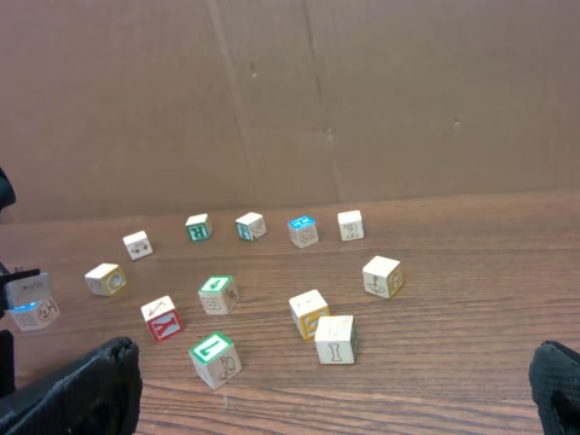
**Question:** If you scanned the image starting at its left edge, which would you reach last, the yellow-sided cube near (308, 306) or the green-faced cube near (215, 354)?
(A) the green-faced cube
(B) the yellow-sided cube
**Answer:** (B)

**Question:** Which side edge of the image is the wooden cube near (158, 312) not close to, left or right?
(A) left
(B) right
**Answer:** (B)

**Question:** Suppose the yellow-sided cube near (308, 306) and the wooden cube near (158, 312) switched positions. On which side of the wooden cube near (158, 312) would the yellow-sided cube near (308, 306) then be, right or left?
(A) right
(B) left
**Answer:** (B)

